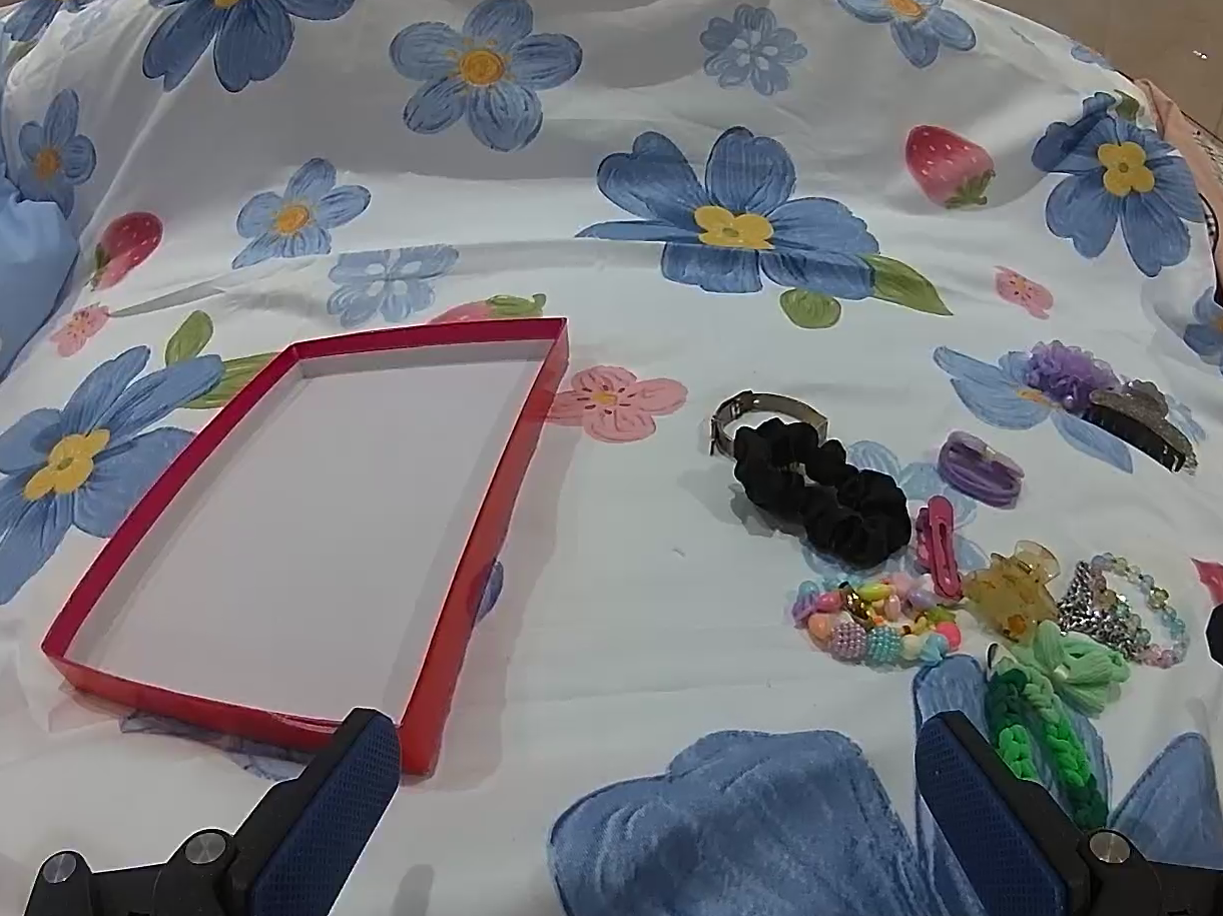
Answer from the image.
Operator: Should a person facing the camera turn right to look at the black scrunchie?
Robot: No.
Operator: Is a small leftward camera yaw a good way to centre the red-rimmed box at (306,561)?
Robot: Yes.
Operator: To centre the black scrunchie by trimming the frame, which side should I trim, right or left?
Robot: Left.
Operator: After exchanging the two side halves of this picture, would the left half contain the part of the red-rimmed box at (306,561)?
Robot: No.
